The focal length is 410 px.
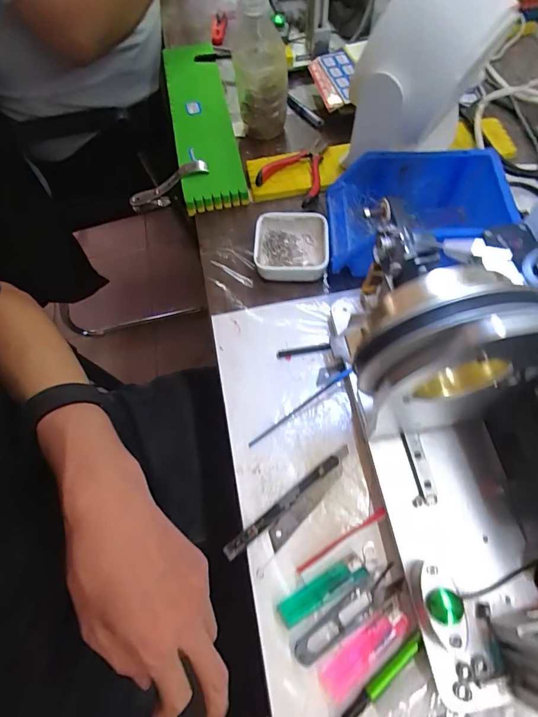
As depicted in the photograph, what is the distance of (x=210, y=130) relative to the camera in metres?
0.572

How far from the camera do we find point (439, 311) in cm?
21.6

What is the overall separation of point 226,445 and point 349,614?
227 millimetres

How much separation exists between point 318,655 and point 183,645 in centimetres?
12.9

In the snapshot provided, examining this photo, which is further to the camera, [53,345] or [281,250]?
[281,250]

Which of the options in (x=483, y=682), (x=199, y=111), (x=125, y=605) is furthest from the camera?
(x=199, y=111)

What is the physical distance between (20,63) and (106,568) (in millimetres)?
818

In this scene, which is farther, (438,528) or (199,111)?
(199,111)

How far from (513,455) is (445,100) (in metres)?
0.361

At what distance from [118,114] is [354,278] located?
529 mm

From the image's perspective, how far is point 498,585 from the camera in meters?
0.318

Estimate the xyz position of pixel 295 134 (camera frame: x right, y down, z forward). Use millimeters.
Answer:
(42, -348, 639)

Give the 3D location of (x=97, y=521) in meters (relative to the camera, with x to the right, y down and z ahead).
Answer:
(-0.105, 0.100, 0.253)

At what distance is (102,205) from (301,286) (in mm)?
563

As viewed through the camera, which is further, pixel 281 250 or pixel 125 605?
pixel 281 250

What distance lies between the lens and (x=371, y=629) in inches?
12.69

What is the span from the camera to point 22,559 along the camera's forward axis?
338mm

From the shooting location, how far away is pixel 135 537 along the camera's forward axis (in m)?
0.255

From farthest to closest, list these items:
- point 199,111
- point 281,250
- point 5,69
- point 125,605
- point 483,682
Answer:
point 5,69
point 199,111
point 281,250
point 483,682
point 125,605

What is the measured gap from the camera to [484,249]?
0.263 meters

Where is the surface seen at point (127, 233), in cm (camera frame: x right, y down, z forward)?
(-50.0, -44.3, 145.5)

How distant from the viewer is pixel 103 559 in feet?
0.818

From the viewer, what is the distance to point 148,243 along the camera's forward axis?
4.743 ft
